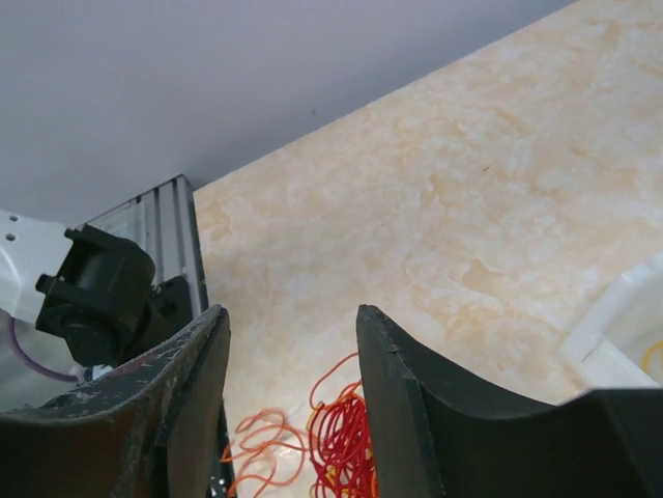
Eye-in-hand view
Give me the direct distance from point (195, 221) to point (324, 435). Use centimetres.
35.9 cm.
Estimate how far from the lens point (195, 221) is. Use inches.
22.9 in.
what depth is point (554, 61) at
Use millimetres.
538 mm.
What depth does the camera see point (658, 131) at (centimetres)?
42.1 cm.
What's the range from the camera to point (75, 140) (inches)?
22.3 in.
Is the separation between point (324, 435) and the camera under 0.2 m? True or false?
False.
